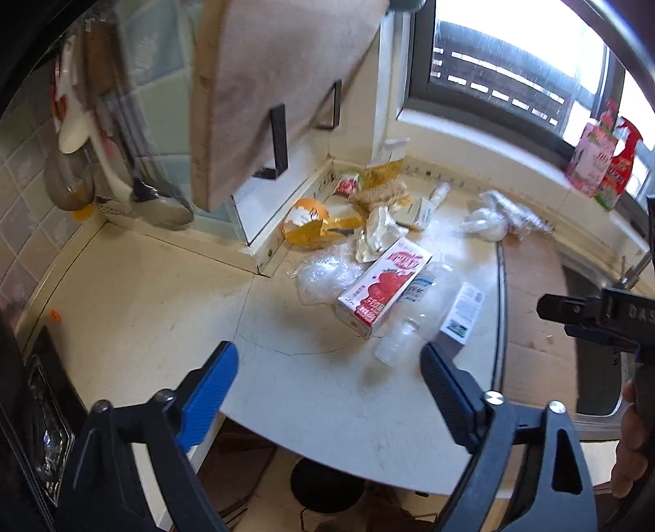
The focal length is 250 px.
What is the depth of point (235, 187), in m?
0.22
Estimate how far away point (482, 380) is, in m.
0.25
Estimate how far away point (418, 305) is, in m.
0.31
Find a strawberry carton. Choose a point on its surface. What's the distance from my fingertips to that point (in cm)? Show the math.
Where the fingertips would meet: pixel (325, 343), depth ~ 13.1 cm
Strawberry carton: pixel (382, 287), depth ~ 28.4 cm
Forward = object depth - fingertip depth = 28.4 - 13.1 = 15.3 cm
Right of the fingertips ~ 6.4 cm
Down from the fingertips ~ -2.3 cm
Total distance = sqrt(forward**2 + right**2 + down**2) = sqrt(15.3**2 + 6.4**2 + (-2.3)**2) = 16.7 cm
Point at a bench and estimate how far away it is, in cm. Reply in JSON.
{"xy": [286, 393], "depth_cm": 25.2}
